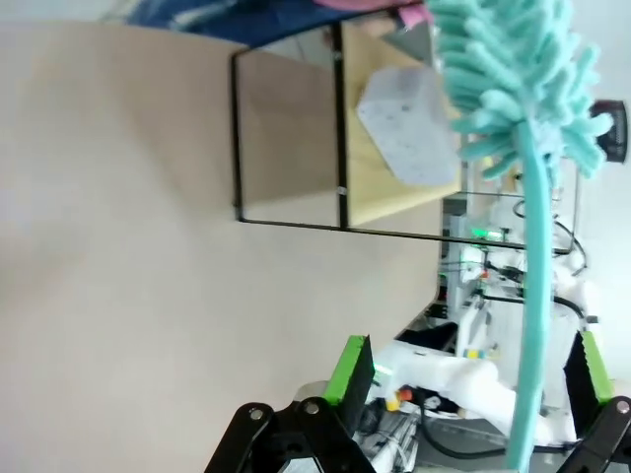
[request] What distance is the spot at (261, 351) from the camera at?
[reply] 23.5 in from the camera.
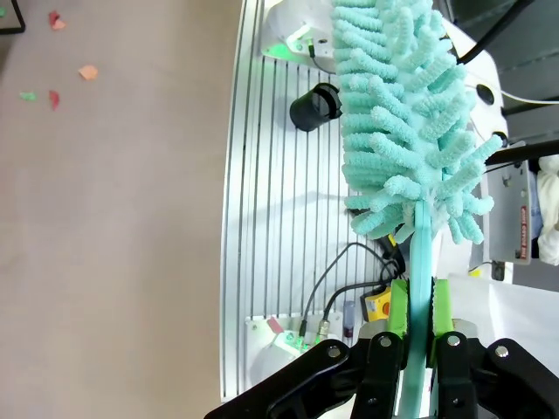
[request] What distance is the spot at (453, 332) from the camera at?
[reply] 4.0 in from the camera.
